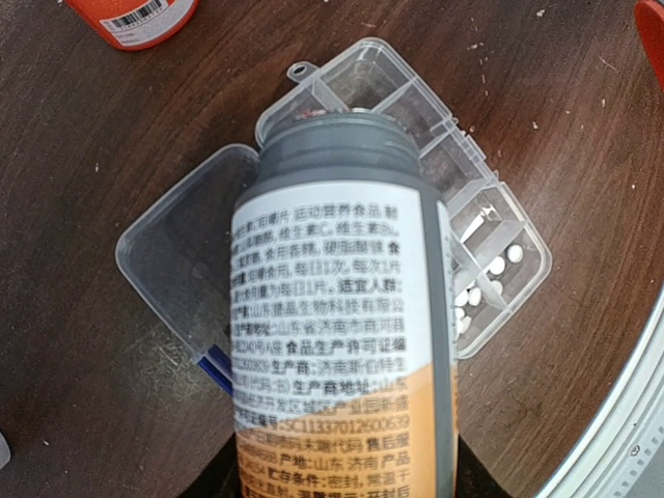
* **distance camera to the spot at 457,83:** 14.3 centimeters
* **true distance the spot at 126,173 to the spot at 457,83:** 15.5 centimeters
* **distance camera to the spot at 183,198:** 13.3 centimeters
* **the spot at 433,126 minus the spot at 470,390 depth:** -2.4 centimeters
